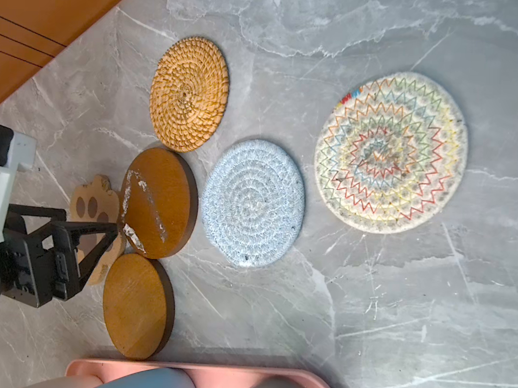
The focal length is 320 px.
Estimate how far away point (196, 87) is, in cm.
31.8
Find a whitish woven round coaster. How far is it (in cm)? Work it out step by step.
Pixel: (392, 144)
Opposite edges: (332, 113), (451, 194)
Apparent size = sqrt((451 - 332)^2 + (194 - 113)^2) = 144 px
Physical size: about 10.2 cm
Distance = focal length * physical size / apparent size = 320 * 10.2 / 144 = 22.7 cm
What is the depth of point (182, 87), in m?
0.329
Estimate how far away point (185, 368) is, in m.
0.311
